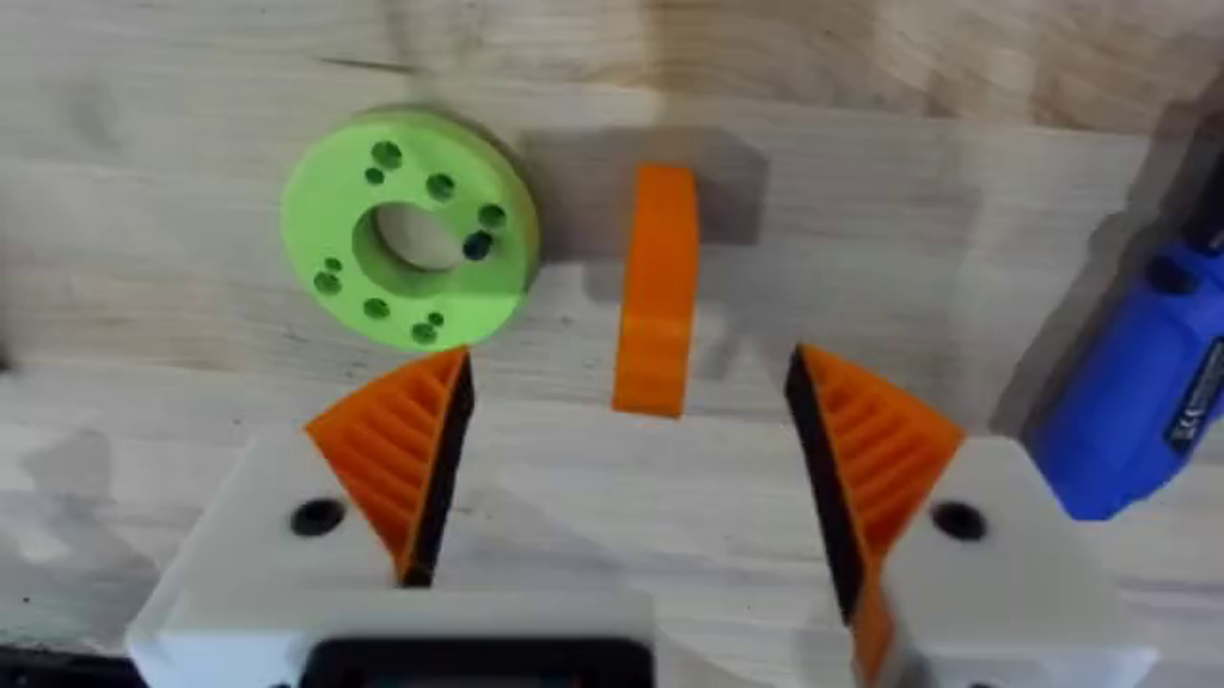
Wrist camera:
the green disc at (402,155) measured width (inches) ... 3.4
